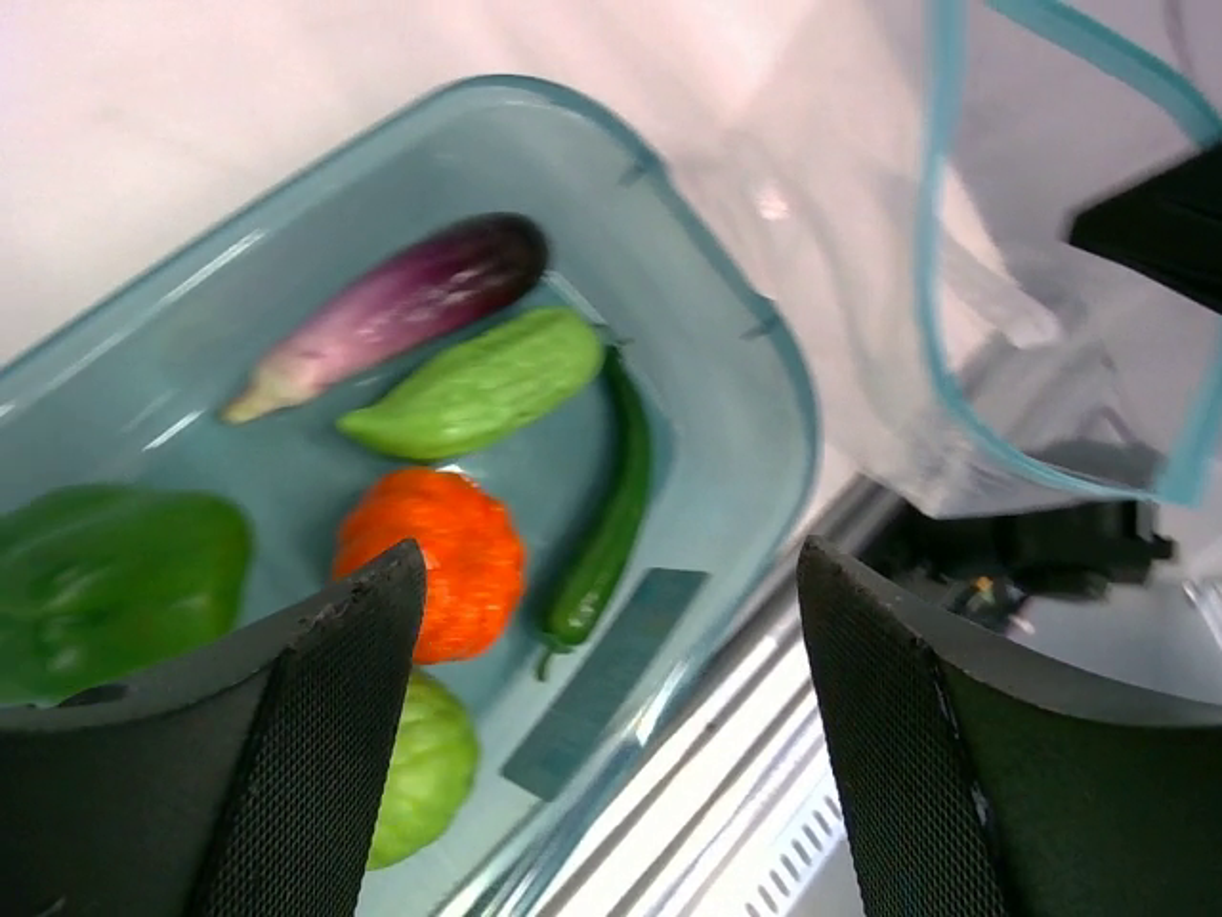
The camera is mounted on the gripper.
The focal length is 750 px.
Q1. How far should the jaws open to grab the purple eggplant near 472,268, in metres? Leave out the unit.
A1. 0.036

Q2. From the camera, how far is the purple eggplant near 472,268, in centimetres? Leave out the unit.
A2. 34.6

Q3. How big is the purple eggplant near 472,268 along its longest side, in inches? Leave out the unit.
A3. 5.9

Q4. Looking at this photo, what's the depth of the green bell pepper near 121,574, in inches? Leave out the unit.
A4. 8.8

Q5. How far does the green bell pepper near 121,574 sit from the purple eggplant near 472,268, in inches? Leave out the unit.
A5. 7.6

